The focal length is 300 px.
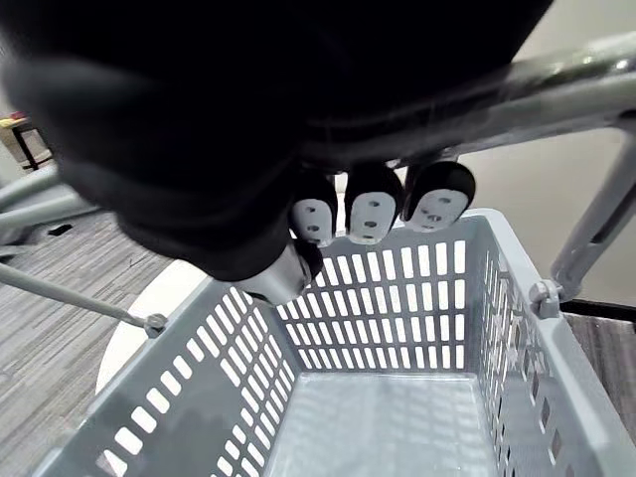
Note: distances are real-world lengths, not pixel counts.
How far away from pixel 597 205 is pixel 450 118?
0.053 metres

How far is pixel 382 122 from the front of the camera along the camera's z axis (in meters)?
0.060

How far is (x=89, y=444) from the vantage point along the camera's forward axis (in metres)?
0.155

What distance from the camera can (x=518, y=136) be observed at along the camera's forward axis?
61mm

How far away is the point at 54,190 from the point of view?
8.1 centimetres

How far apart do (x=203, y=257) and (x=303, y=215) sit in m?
0.030

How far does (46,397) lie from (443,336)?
4.760 feet

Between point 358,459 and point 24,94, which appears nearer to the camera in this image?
point 24,94

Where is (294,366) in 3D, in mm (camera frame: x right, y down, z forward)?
(-19, 142, 368)

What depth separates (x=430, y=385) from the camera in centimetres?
32.5

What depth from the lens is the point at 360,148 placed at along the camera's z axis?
6.3 centimetres

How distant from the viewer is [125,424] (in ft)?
0.563

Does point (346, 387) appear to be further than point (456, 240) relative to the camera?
Yes

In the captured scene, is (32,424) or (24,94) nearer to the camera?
(24,94)

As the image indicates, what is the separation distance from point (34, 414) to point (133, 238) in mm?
1484

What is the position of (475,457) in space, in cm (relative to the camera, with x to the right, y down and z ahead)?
(15.1, 18.9, 27.2)

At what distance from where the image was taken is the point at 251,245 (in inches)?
2.74

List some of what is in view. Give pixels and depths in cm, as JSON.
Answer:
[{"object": "basket handle", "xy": [581, 87], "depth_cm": 5.2}]
